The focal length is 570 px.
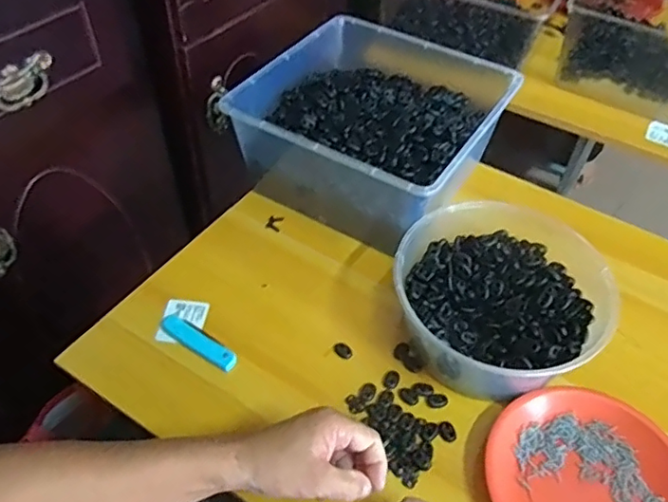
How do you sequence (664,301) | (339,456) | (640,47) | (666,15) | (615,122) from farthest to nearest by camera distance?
(666,15)
(640,47)
(615,122)
(664,301)
(339,456)

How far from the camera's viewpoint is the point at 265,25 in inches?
34.01

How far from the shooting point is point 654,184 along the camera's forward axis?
5.627ft

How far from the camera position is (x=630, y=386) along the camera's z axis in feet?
2.07

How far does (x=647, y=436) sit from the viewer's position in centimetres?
56.8

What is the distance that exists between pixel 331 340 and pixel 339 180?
0.639 feet

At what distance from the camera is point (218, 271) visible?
71.2 centimetres

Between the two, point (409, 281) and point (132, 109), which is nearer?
point (409, 281)

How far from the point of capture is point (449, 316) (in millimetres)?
634

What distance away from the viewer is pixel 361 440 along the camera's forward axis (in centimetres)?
48.1

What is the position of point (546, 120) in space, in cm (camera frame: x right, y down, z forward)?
(38.0, -23.4, 103.5)

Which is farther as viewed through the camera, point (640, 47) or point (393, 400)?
point (640, 47)

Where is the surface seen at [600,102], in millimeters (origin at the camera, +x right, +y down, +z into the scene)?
(483, -268, 1049)

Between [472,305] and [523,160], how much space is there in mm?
1261

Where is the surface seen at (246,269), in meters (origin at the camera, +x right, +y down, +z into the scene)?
(-0.110, 0.024, 0.714)

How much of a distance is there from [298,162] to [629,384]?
51.2 centimetres

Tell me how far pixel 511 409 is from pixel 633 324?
22.2 cm

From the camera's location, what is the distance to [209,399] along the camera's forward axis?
624 millimetres

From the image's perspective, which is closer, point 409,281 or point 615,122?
point 409,281

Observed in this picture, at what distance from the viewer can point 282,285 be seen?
0.71m

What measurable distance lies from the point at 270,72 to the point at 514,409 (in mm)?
531

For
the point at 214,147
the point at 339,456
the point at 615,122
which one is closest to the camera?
the point at 339,456

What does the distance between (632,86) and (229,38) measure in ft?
2.46
